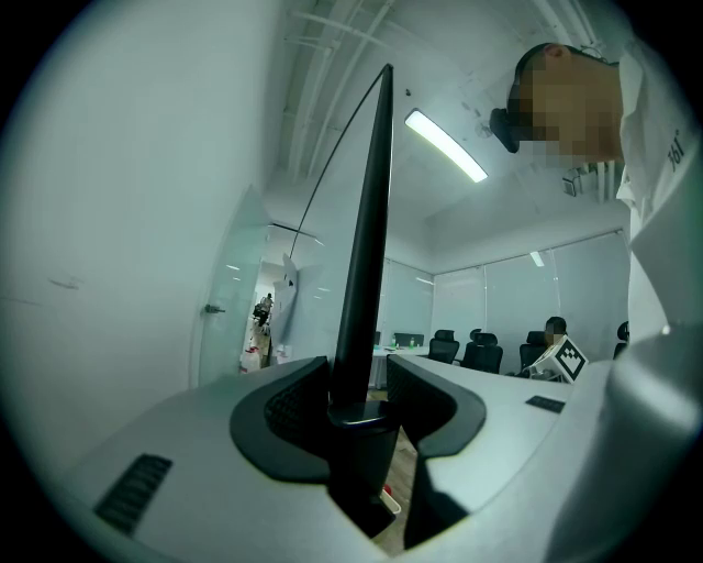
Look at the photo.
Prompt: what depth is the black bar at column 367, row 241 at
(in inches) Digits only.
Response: 4.2

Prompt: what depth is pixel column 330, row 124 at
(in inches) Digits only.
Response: 68.2

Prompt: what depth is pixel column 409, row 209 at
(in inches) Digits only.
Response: 133.1

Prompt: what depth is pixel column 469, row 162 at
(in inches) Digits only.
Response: 51.5

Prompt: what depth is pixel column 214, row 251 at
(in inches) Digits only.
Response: 45.4

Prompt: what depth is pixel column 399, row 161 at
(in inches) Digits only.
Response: 84.8

